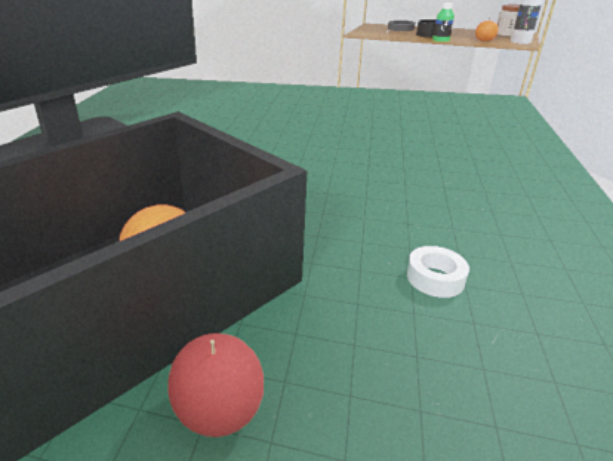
Input: How do the surface at x=322, y=258 and the surface at x=163, y=424 compare, which is closer to the camera?
Options: the surface at x=163, y=424 | the surface at x=322, y=258
Output: the surface at x=163, y=424
Input: What's the distance from my viewpoint to the surface at x=424, y=274?
Options: 435mm | 252mm | 1293mm | 750mm
Output: 435mm
Input: The surface at x=277, y=240 or the surface at x=138, y=420: which one is farther away from the camera?
Options: the surface at x=277, y=240 | the surface at x=138, y=420
Output: the surface at x=277, y=240
Input: depth of the surface at x=73, y=206
Options: 161mm | 98mm | 262mm | 429mm
Output: 429mm
Input: what's the real distance the surface at x=277, y=240 to the surface at x=181, y=141
Options: 181mm | 266mm | 123mm
Output: 181mm
Input: Estimate the distance that separates the surface at x=73, y=206 and the surface at x=424, y=274.
Options: 346mm | 2936mm | 705mm | 1439mm
Output: 346mm
